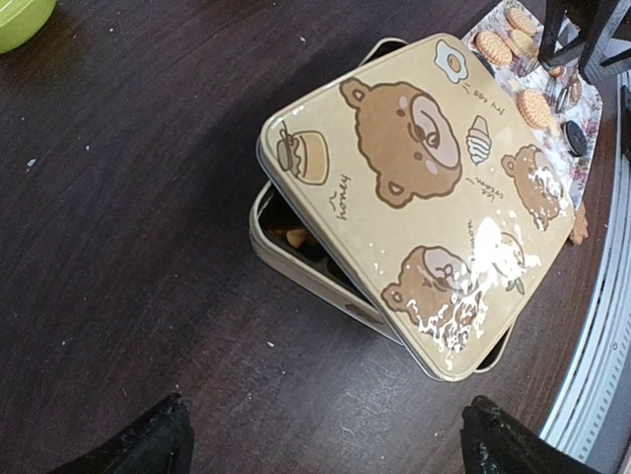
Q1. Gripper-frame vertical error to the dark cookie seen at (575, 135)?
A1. 8.3 centimetres up.

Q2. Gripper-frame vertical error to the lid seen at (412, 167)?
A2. 5.3 centimetres up.

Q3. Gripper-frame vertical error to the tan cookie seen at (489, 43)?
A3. 17.4 centimetres up.

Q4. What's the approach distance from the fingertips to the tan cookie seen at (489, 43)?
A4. 30.2 centimetres in the pointing direction.

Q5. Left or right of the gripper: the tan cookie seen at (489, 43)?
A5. Should be right.

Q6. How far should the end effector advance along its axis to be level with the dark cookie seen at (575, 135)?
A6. 27.3 centimetres more.

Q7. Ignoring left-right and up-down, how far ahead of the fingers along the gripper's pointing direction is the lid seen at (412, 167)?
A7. 12.4 centimetres in the pointing direction.

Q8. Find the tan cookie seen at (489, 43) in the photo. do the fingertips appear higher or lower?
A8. In the photo, the fingertips appear lower than the tan cookie seen at (489, 43).

